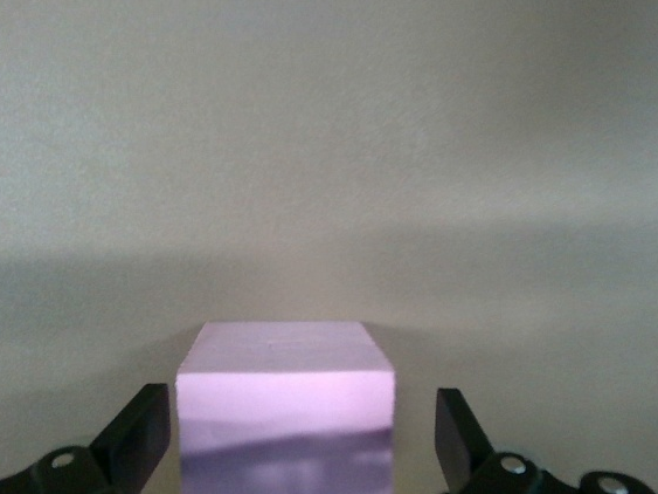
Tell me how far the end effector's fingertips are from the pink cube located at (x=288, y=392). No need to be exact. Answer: It's 4 cm.
